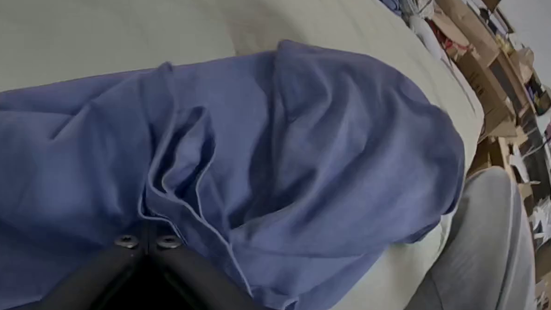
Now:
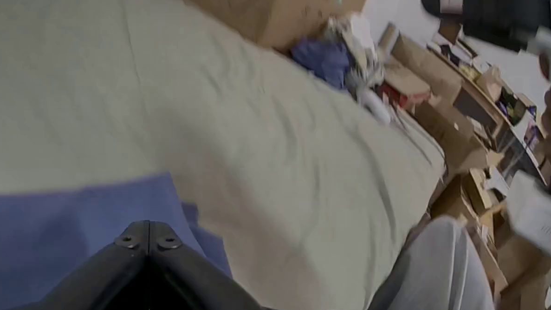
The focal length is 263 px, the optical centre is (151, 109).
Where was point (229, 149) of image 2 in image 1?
[305, 32]
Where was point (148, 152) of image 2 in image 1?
[217, 16]
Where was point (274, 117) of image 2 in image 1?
[342, 15]
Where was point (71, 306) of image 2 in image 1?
on the gripper
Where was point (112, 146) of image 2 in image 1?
[171, 5]
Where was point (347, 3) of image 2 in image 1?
out of view
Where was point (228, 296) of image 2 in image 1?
on the gripper
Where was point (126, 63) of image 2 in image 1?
out of view
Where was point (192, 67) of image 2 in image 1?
out of view
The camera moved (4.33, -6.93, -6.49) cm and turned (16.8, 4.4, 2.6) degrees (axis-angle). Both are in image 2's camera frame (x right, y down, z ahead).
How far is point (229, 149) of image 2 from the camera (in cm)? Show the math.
In image 1: (305, 32)
Lens distortion: too large to triangulate
Depth ≈ 34.4 cm
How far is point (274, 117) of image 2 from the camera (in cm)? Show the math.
In image 1: (342, 15)
Lens distortion: too large to triangulate
Depth ≈ 42.8 cm
